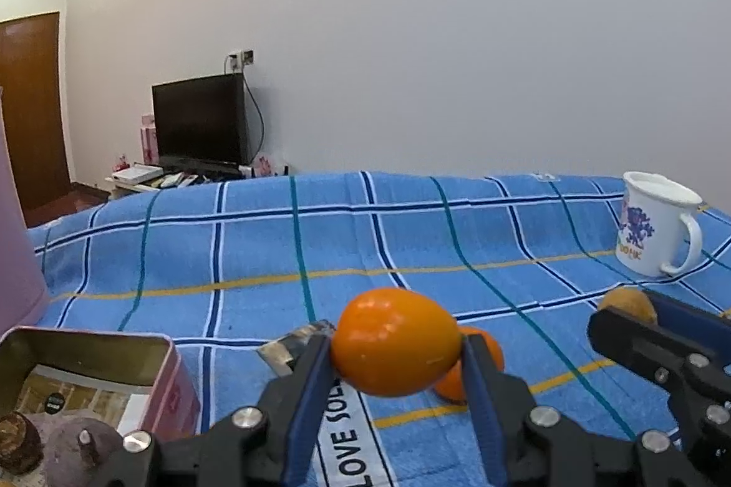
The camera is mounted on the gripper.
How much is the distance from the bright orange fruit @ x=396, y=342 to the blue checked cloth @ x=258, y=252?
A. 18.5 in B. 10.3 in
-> B
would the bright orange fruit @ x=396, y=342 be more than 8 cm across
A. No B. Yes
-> A
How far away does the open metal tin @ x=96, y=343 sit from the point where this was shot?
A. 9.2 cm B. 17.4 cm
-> B
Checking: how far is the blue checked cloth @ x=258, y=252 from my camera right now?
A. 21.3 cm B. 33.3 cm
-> B
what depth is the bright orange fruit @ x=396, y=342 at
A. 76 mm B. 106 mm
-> B
